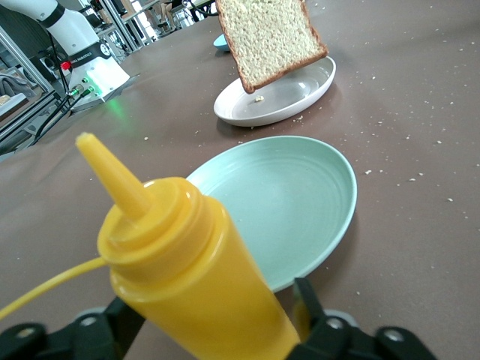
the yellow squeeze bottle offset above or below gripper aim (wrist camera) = up by 4.2 centimetres
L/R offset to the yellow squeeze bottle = left by 0.7 centimetres
